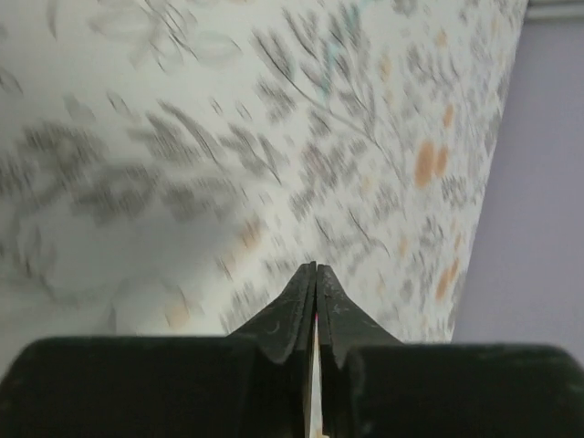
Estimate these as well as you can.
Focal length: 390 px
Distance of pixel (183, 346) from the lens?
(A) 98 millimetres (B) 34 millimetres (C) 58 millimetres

(B) 34 millimetres

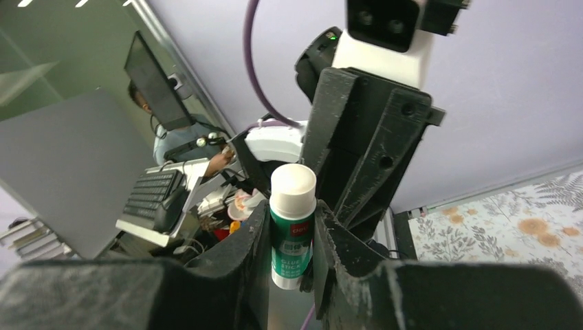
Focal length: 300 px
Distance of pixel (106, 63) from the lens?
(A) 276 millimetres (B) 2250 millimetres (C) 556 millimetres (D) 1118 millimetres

(B) 2250 millimetres

